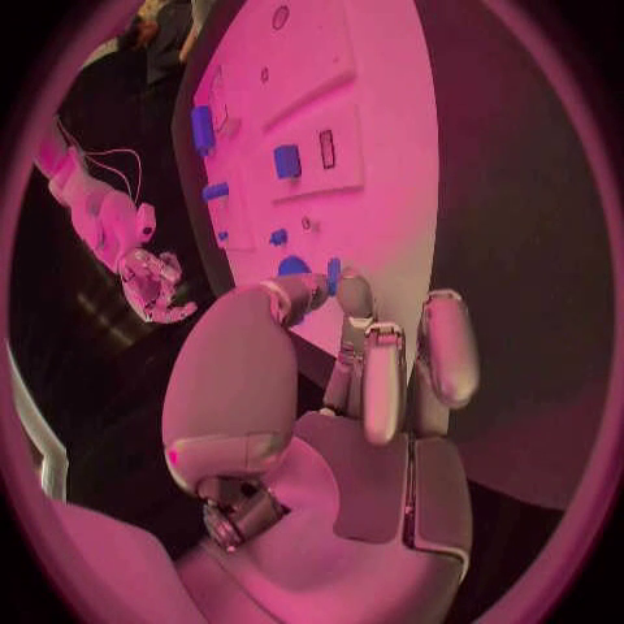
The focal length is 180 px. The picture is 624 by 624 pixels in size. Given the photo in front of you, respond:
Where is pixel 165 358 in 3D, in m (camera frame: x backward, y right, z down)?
(-0.789, -0.857, 0.212)

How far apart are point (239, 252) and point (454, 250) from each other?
1.051 feet

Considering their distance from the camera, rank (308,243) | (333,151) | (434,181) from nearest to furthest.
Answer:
(434,181) < (333,151) < (308,243)

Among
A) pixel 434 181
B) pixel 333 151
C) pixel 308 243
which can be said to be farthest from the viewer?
pixel 308 243

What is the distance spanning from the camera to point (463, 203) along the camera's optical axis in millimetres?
78

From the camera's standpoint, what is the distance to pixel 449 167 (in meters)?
0.074

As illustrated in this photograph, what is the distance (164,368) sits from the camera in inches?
29.27

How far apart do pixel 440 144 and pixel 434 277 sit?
7.3 cm

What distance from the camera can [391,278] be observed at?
135 mm

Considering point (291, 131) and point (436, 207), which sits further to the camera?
point (291, 131)

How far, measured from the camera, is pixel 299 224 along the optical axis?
0.579 ft

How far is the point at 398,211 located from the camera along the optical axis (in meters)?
0.108

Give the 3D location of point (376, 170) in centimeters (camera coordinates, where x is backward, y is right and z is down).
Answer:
(-10.5, 4.3, -8.0)

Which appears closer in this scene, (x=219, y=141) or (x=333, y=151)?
(x=333, y=151)

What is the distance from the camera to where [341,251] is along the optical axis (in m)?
0.158

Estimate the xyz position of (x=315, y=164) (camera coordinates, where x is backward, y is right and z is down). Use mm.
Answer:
(-125, 1, -97)

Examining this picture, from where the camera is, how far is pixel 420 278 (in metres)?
0.118

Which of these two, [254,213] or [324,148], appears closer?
[324,148]

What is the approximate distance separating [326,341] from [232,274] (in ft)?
0.926

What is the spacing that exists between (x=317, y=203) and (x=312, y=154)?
0.037 m

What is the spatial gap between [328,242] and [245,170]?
0.466 feet

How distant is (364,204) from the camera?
123mm

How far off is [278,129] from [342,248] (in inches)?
4.55
